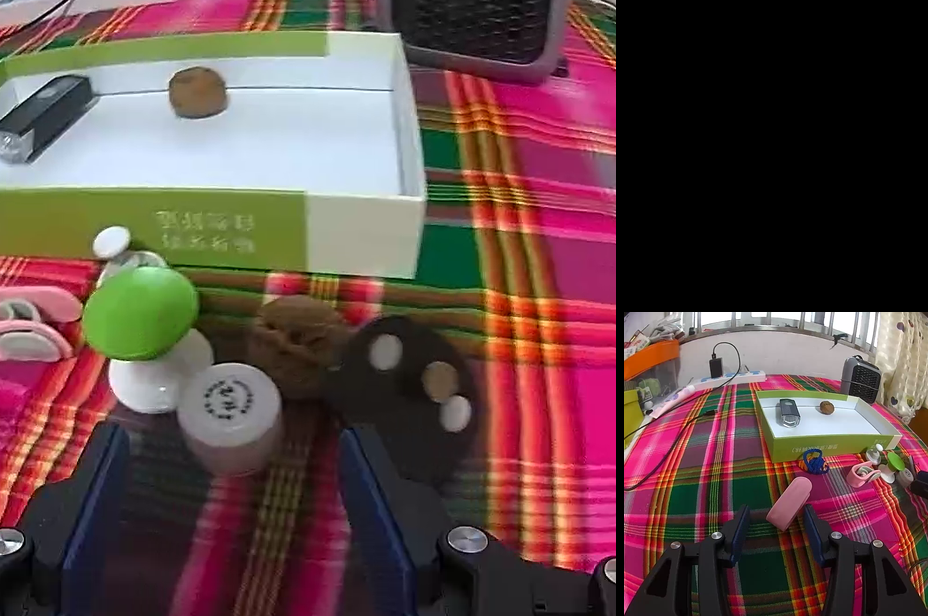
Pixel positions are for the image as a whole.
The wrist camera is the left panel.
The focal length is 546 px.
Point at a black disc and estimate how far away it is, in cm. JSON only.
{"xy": [402, 388], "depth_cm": 13.3}
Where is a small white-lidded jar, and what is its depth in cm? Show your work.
Location: (231, 414)
Endpoints: (220, 364), (242, 473)
Size in the image = sqrt((242 - 220)**2 + (473 - 364)**2) = 111 px
Real size ~ 2.9 cm
Distance = focal length * real size / size in the image = 546 * 2.9 / 111 = 14.3 cm
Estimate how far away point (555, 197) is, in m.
0.20
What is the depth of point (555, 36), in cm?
23.8
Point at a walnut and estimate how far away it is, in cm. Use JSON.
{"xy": [296, 342], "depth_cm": 14.2}
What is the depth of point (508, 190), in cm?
20.8
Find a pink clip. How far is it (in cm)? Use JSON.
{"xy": [13, 324], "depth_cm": 16.6}
